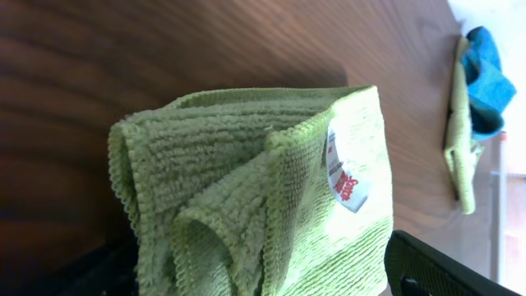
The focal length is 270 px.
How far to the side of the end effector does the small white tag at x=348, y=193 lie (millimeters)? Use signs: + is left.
-37
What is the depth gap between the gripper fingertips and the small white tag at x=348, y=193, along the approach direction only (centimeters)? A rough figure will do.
3
